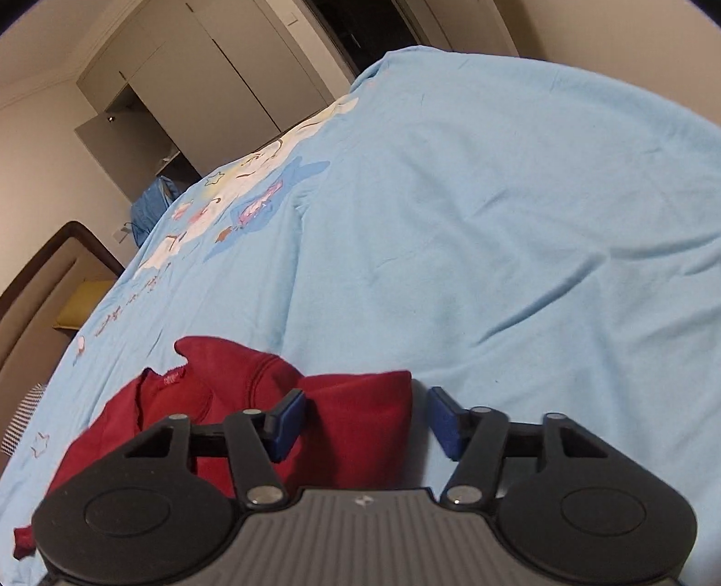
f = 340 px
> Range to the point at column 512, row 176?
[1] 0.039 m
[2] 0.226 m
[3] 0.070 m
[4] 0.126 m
2
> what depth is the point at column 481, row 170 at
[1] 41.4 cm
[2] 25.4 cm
2
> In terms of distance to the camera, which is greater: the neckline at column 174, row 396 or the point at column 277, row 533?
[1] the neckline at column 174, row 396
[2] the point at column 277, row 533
1
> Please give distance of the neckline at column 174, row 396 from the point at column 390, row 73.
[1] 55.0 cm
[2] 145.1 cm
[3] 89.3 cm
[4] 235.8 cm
3
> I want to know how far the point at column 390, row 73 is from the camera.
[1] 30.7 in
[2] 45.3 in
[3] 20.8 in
1
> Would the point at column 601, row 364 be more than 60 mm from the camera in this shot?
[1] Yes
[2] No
1
